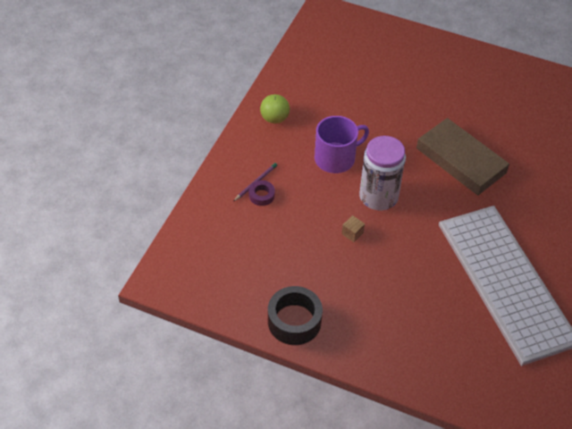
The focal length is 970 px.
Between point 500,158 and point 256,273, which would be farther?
point 500,158

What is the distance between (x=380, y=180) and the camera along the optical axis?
6.545 ft

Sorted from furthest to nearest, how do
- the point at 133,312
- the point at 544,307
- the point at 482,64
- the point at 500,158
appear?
the point at 133,312 > the point at 482,64 > the point at 500,158 > the point at 544,307

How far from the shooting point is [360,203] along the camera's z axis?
208.9 centimetres

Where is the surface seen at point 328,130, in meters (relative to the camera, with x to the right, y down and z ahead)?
(0.094, -0.185, 2.154)

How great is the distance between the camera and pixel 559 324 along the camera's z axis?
6.210 feet

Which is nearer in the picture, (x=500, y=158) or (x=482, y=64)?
(x=500, y=158)

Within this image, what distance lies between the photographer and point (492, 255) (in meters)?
1.991

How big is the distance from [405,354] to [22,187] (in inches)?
59.39

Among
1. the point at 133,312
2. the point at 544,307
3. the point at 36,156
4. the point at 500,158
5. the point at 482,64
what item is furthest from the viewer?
the point at 36,156

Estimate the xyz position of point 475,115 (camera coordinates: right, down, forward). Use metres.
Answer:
(0.438, -0.229, 2.254)

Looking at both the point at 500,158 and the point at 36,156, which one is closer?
the point at 500,158

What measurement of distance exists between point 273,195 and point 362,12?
651 millimetres

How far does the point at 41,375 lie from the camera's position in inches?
99.88

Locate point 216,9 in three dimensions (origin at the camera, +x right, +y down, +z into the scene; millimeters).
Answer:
(-244, -723, 3429)

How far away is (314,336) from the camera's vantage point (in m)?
1.876

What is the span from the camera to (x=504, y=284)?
6.390 feet

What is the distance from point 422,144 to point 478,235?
0.263m

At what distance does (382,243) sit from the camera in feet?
6.644

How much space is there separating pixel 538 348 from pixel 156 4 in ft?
6.852

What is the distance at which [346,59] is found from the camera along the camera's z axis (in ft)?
7.746

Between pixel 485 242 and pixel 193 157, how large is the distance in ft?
4.053

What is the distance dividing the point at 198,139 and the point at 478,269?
4.315 feet
